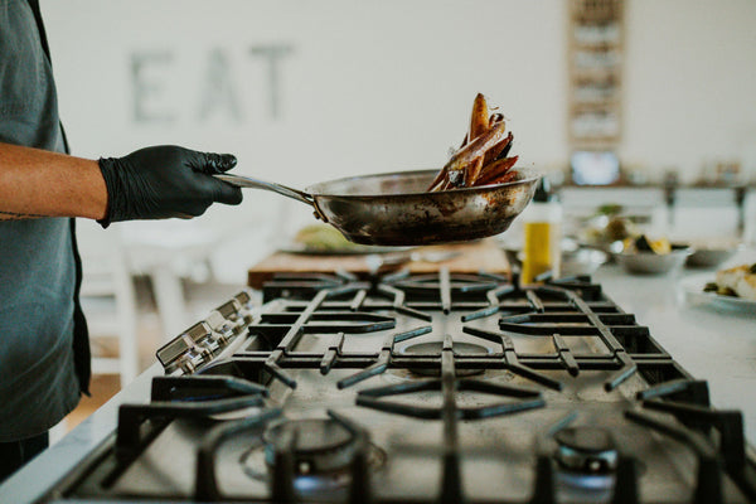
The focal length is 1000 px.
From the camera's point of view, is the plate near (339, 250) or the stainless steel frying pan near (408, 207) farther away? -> The plate is further away.
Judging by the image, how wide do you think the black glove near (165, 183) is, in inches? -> That'd be about 3 inches.
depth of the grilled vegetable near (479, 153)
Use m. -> Its depth is about 1.20 meters.
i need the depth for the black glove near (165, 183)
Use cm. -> About 122 centimeters.
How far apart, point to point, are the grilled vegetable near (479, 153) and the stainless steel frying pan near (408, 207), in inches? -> Estimated: 5 inches.
